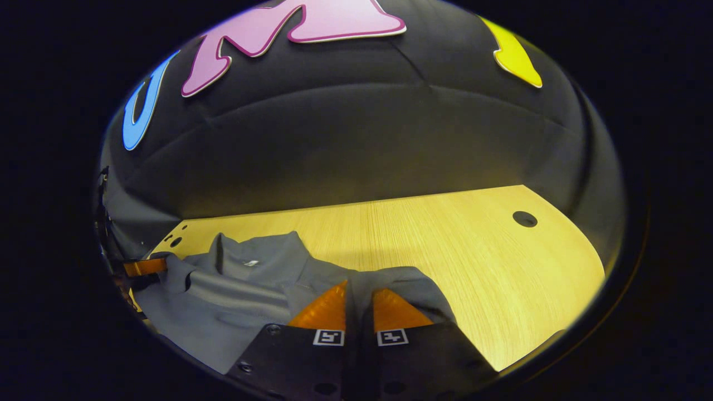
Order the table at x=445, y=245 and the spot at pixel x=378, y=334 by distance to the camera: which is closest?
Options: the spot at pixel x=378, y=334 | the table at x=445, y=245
the spot at pixel x=378, y=334
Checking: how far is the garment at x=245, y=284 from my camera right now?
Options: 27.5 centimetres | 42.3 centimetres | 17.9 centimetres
17.9 centimetres
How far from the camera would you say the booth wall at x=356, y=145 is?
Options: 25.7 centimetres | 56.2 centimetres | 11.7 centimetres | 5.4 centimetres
25.7 centimetres
